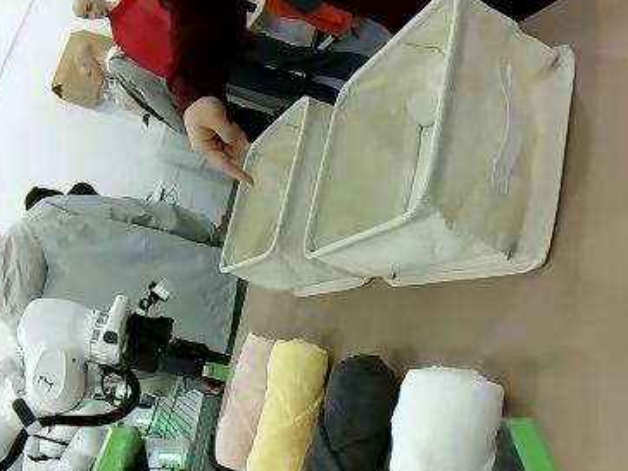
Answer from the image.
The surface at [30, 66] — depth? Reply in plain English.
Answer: The z-distance from the camera to the surface at [30, 66] is 4.60m.
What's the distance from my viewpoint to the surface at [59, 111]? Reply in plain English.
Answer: The distance from the camera to the surface at [59, 111] comes out to 4.69m.
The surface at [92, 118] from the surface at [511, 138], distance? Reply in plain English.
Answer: The segment joining the surface at [92, 118] and the surface at [511, 138] has a length of 4.79m.
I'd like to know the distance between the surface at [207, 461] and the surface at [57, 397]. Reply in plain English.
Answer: The distance separating the surface at [207, 461] and the surface at [57, 397] is roughly 1.32m.
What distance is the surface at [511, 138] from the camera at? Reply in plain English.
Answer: The range from the camera to the surface at [511, 138] is 0.50m.
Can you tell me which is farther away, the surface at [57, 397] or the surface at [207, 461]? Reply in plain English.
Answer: Between the surface at [57, 397] and the surface at [207, 461], the one lying at greater depth is the surface at [207, 461].
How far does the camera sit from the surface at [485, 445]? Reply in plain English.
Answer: From where the picture was taken, the surface at [485, 445] is about 0.46m away.
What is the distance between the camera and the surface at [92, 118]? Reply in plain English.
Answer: Measured from the camera, the surface at [92, 118] is 4.79m away.
